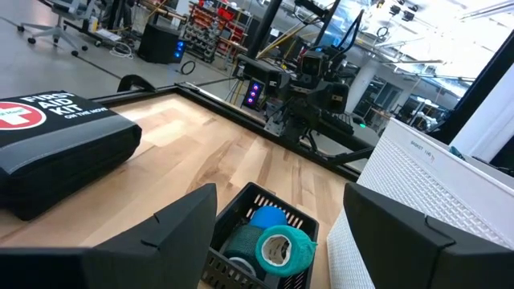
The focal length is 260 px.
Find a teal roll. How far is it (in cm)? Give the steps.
Pixel: (286, 247)
Endpoints: (257, 242), (312, 260)
Size in the image = √((312 − 257)² + (260 − 242)²) = 58 px
Real size ≈ 5.8 cm
Distance from the camera = focal length × real size / size in the image = 260 × 5.8 / 58 = 26.0 cm
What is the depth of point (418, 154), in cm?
25.3
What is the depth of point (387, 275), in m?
0.078
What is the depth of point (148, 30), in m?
4.256
